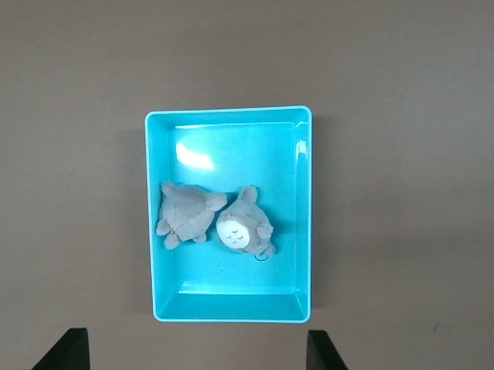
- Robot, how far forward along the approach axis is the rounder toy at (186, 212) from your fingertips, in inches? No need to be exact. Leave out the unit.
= 17
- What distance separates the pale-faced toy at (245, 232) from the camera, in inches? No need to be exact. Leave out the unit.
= 23
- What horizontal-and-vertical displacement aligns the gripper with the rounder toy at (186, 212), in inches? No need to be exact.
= left by 2; up by 1
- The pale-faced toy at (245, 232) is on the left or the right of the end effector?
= right
